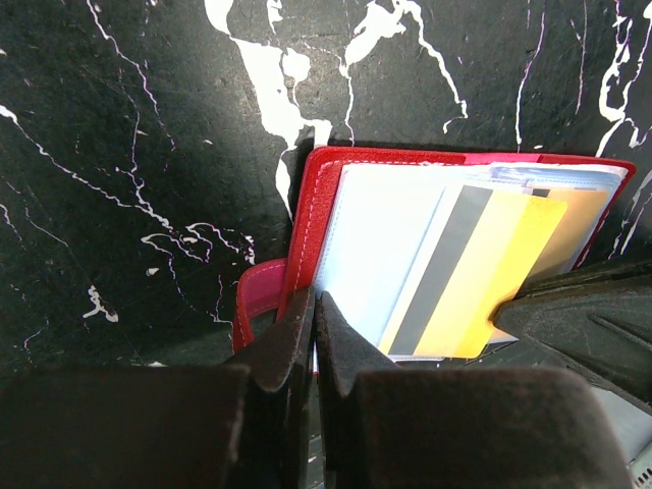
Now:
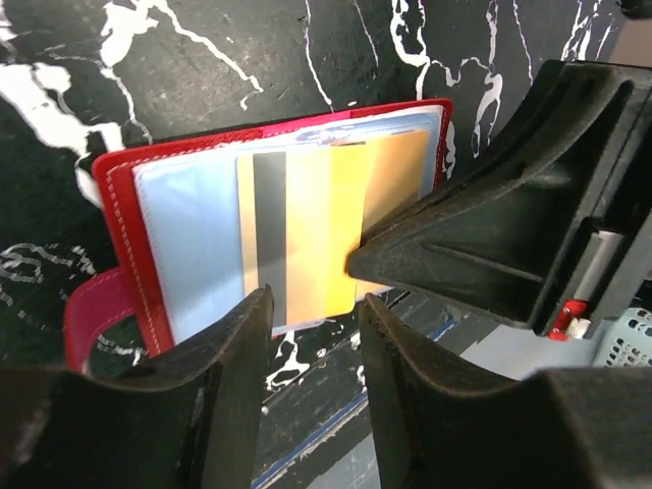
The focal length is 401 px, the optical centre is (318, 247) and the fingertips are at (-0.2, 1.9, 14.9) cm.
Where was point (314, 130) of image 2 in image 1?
[504, 167]
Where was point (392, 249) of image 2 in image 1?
[554, 311]
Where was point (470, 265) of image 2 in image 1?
[634, 349]
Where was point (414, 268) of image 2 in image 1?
[569, 336]
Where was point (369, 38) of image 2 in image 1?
[580, 83]
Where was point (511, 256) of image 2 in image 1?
out of view
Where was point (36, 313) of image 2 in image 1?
[191, 291]
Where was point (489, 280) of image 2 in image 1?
[648, 370]
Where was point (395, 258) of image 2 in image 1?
[553, 321]
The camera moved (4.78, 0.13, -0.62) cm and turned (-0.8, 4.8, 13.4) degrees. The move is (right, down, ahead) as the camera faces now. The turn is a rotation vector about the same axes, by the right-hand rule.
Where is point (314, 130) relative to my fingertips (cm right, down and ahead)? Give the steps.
In image 1: (504, 167)
Lens distortion: small
Corrected for the turn = (504, 167) rotated by (0.8, -4.8, -13.4) degrees = (442, 128)
Disparity in x = 442 − 314 = 128 px
Pixels from centre = 442 − 318 = 124 px
Depth = (focal length × move right − pixels from centre × move ahead) ÷ disparity = (401 × 4.78 − 124 × (-0.62)) ÷ 128 = (1916.78 − (-76.88)) ÷ 128 = 1993.66 ÷ 128 = 15.6 cm
Right of the camera = (x − centre x) × depth ÷ focal length = (314 − 318) × 15.6 ÷ 401 = -0.2 cm
Down from the camera = (y − centre y) × depth ÷ focal length = (130 − 247) × 15.6 ÷ 401 = -4.6 cm
Offset = (right, down, depth) − fingertips = (-0.2, -4.6, 15.6) − (-0.2, 1.9, 14.9) = (0.0, -6.5, 0.7) cm
If I closed now, would that point be between the fingertips? no
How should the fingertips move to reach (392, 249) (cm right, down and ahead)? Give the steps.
In image 1: (554, 311)
Lens distortion: small
Corrected for the turn = (554, 311) rotated by (0.8, -4.8, -13.4) degrees = (518, 253)
Disparity in x = 518 − 392 = 126 px
Pixels from centre = 518 − 318 = 200 px
Depth = (focal length × move right − pixels from centre × move ahead) ÷ disparity = (401 × 4.78 − 200 × (-0.62)) ÷ 126 = (1916.78 − (-124)) ÷ 126 = 2040.78 ÷ 126 = 16.2 cm
Right of the camera = (x − centre x) × depth ÷ focal length = (392 − 318) × 16.2 ÷ 401 = 3.0 cm
Down from the camera = (y − centre y) × depth ÷ focal length = (249 − 247) × 16.2 ÷ 401 = 0.1 cm
Offset = (right, down, depth) − fingertips = (3.0, 0.1, 16.2) − (-0.2, 1.9, 14.9) = (3.2, -1.8, 1.3) cm
If I closed now, would that point be between the fingertips? no
